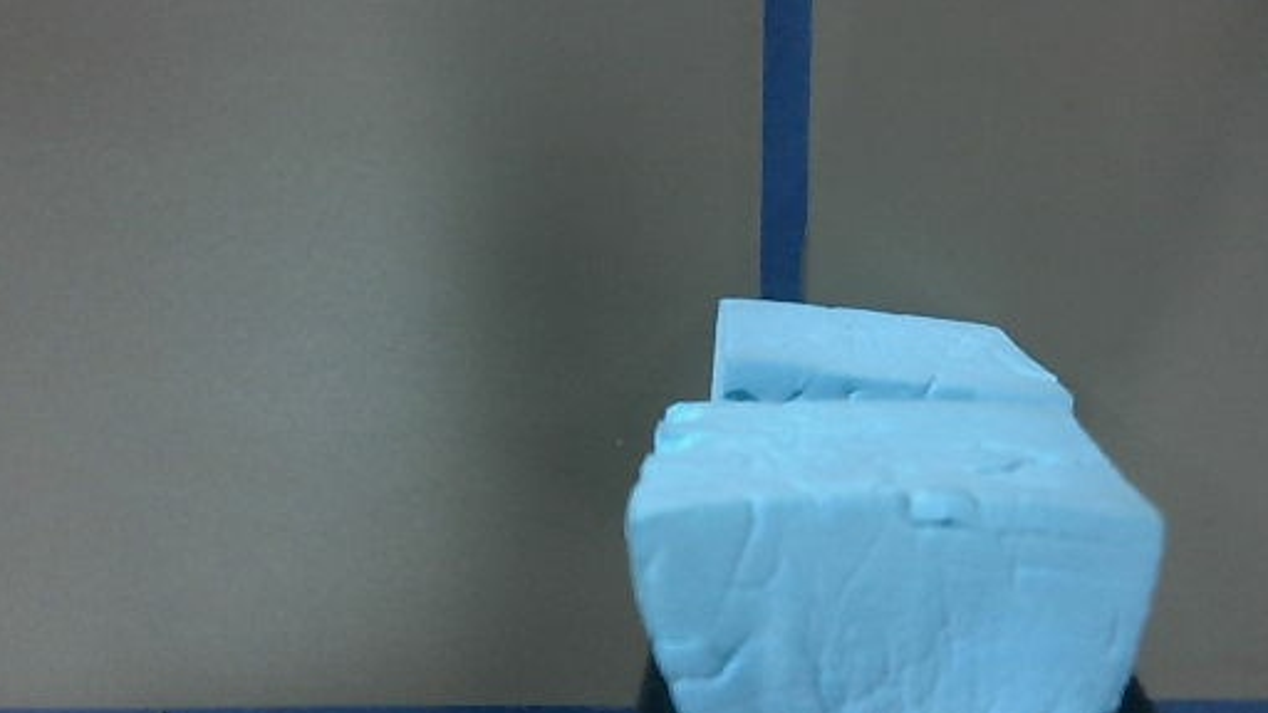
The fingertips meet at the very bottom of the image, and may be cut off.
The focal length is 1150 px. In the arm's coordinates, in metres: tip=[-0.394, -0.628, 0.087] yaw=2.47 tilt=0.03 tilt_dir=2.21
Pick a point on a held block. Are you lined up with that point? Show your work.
Held block: pixel (895, 632)
Where the gripper would land: (878, 691)
Error right in the picture ≈ 0.001 m
Error up in the picture ≈ 0.015 m
Picture right, in the arm's axes = (cos(yaw), sin(yaw)) = (cos(2.47), sin(2.47)) = (-0.783, 0.622)
Picture up, in the arm's axes = (-sin(yaw), cos(yaw)) = (-0.622, -0.783)
Move = error right × picture right + error up × picture up = 0.001 × (-0.783, 0.622) + 0.015 × (-0.622, -0.783) = (-0.010, -0.011) m
Target = tip + move = (-0.394, -0.628) + (-0.010, -0.011) = (-0.404, -0.639) m
Length of the move = √((-0.010)² + (-0.011)²) = 0.015 m
Lined up (within 0.02 m)? 0.015 < 0.02, so yes
